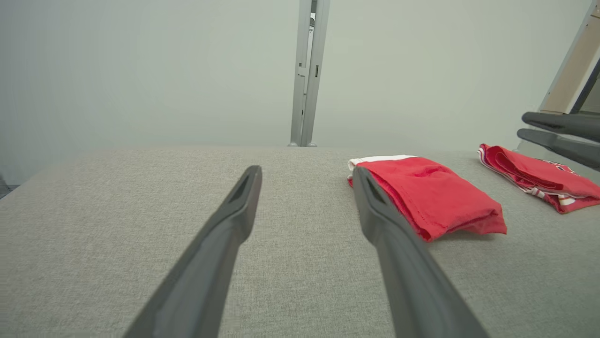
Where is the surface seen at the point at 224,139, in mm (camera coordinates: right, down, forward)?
(-258, -73, 784)

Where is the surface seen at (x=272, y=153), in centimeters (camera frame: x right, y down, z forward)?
(-5.5, -1.4, 44.9)

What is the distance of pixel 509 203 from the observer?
0.366 m

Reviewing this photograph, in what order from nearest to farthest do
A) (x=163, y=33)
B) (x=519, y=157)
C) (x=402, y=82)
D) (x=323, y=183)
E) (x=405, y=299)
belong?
(x=405, y=299) < (x=323, y=183) < (x=519, y=157) < (x=163, y=33) < (x=402, y=82)

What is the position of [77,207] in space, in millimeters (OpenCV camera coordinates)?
(-289, 60, 283)

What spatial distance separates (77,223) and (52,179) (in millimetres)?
156

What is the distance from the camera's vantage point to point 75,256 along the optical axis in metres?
0.222

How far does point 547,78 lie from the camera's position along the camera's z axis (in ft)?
2.753

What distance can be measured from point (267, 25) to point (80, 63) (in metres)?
0.541

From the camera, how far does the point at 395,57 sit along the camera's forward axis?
28.84 inches

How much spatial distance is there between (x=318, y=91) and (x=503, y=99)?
73.6 centimetres

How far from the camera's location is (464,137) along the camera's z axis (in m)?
0.922

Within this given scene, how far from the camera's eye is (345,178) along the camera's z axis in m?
0.380

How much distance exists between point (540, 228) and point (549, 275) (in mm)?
98

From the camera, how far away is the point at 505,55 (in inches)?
30.54

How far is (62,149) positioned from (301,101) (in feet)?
2.663

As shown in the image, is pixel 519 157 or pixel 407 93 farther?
pixel 407 93

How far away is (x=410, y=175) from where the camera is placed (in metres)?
0.316

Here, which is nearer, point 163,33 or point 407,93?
point 163,33

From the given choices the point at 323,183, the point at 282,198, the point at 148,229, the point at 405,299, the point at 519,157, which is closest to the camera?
the point at 405,299

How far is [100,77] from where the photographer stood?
64.0 cm

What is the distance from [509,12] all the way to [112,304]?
1166mm

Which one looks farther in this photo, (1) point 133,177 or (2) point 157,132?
(2) point 157,132
